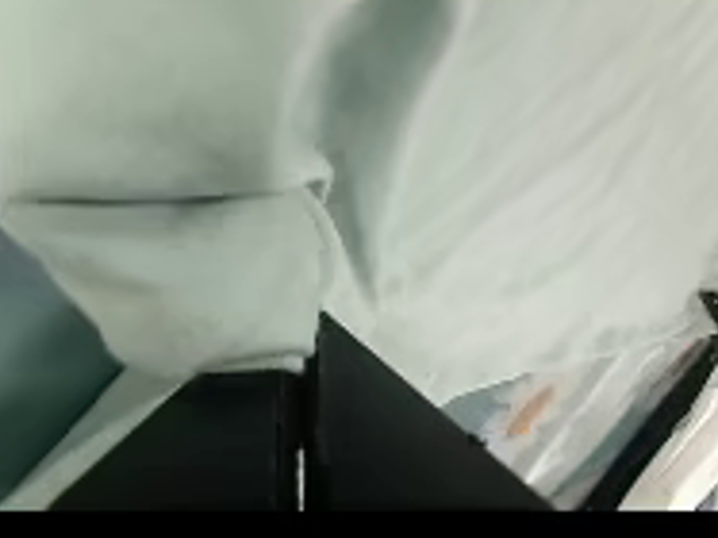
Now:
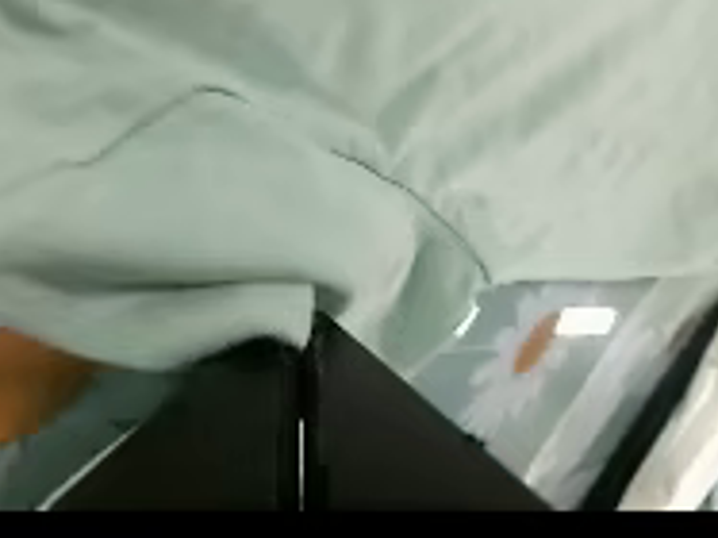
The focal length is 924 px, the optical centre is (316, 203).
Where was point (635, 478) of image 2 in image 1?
[635, 478]
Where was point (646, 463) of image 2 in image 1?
[647, 465]
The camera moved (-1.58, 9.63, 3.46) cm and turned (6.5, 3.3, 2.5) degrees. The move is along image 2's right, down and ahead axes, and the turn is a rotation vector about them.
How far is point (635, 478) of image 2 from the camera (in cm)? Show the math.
In image 1: (635, 478)
Lens distortion: small
With the camera's turn undone = (635, 478) rotated by (-6.5, -3.3, -2.5) degrees = (602, 577)
Parallax in y = 577 - 478 = 99 px
Pixels from centre = 577 - 203 = 374 px
Depth = (focal length * move down - pixels from centre * move ahead) / parallax = (924 * 9.63 - 374 * 3.46) / 99 = (8898.12 - 1294.04) / 99 = 7604.08 / 99 = 76.8 cm
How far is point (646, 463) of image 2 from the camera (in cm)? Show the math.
In image 1: (647, 465)
Lens distortion: small
With the camera's turn undone = (647, 465) rotated by (-6.5, -3.3, -2.5) degrees = (613, 562)
Parallax in y = 562 - 463 = 99 px
Pixels from centre = 562 - 203 = 359 px
Depth = (focal length * move down - pixels from centre * move ahead) / parallax = (924 * 9.63 - 359 * 3.46) / 99 = (8898.12 - 1242.14) / 99 = 7655.98 / 99 = 77.3 cm
